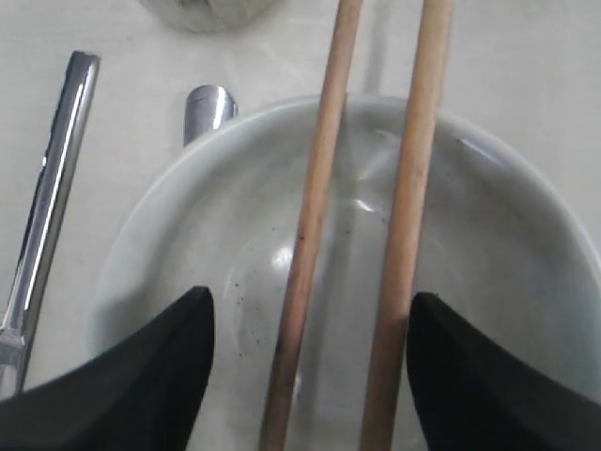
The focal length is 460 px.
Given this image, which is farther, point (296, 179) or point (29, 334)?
point (29, 334)

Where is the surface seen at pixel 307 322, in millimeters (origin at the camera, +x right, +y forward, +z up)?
(3, 160, -40)

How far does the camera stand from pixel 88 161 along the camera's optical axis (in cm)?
18.4

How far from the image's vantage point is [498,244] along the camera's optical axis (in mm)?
136

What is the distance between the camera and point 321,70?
17.6 centimetres

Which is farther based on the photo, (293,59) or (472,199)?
(293,59)

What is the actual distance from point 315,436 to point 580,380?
3.25 inches

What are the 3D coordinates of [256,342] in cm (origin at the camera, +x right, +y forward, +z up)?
(-1.4, 15.5, -4.5)

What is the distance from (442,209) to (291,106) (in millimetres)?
60

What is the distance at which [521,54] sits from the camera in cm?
16.7

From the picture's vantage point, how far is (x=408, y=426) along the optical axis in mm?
150

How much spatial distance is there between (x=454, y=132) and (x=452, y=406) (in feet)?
0.21

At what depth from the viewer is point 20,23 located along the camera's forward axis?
0.19 meters

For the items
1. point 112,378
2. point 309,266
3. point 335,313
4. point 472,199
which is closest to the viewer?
point 112,378

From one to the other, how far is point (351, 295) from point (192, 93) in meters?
0.10

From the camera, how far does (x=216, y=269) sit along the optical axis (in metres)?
0.15

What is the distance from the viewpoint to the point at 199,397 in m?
0.11

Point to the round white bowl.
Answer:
(526, 243)
